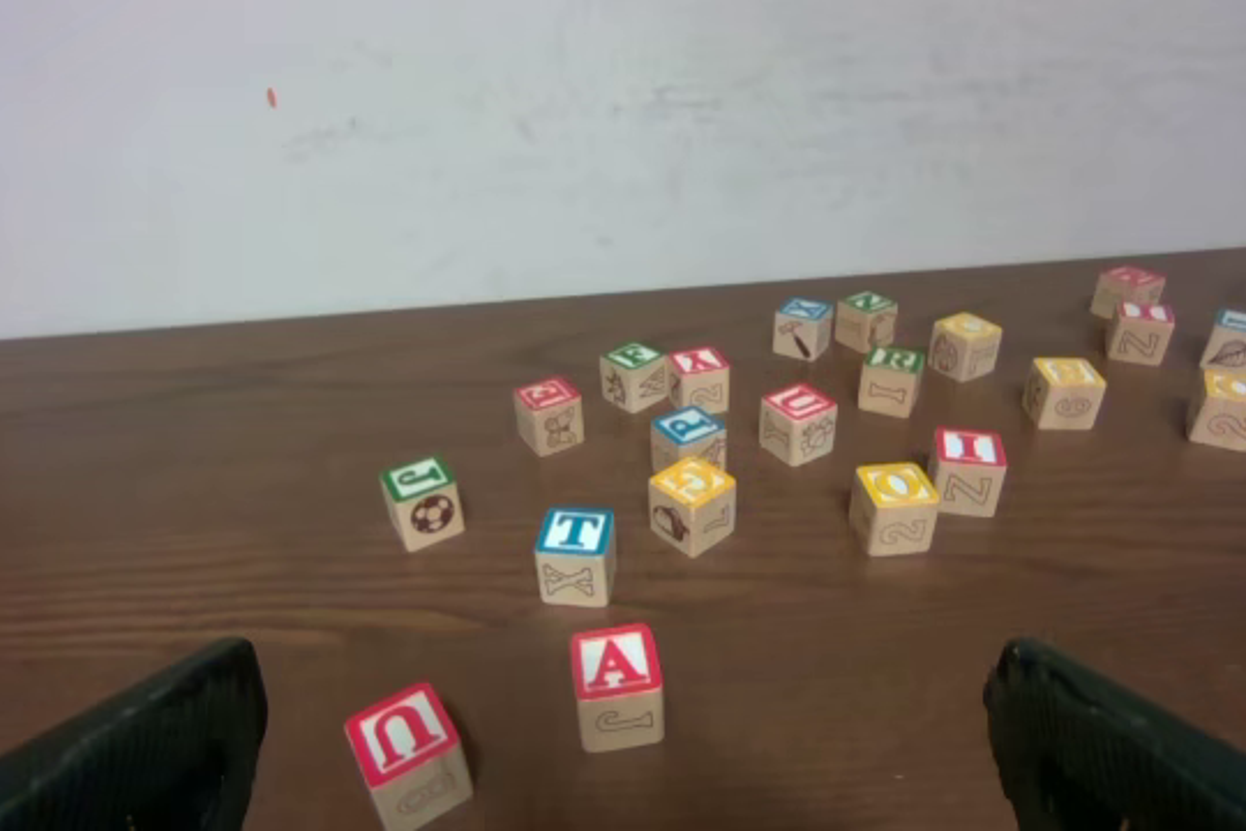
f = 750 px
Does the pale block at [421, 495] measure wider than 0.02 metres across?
Yes
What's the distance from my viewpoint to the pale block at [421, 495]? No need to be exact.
It's about 35 centimetres away.
